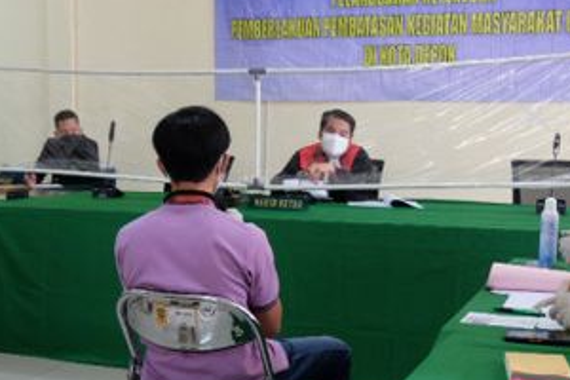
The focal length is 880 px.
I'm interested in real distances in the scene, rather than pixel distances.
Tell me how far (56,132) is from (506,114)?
2.77m

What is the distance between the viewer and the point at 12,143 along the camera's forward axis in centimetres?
615

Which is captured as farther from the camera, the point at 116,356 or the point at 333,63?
the point at 333,63

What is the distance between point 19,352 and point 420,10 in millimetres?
3105

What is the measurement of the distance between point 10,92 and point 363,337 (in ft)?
12.7

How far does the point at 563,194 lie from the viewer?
12.9 ft

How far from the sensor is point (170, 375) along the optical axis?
2083 mm

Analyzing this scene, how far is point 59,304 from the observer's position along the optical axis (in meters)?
3.80

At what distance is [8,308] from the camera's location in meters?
3.91

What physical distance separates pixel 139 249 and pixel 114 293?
1.68 meters

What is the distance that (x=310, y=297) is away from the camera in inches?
136

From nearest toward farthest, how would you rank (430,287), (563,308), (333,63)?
(563,308) < (430,287) < (333,63)

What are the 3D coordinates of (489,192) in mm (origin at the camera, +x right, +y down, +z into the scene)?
(1161, 23, 5154)

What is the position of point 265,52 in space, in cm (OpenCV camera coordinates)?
(-14, -88, 570)

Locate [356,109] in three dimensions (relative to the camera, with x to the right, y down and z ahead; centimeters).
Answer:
(43, -50, 556)

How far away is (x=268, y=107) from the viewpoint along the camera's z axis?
576 cm

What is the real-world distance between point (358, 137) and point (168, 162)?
11.4 feet

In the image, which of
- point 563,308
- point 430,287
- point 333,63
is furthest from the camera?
point 333,63

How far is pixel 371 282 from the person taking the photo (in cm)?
338

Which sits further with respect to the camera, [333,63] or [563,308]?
[333,63]

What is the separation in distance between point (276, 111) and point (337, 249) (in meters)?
2.48

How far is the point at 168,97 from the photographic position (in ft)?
19.2
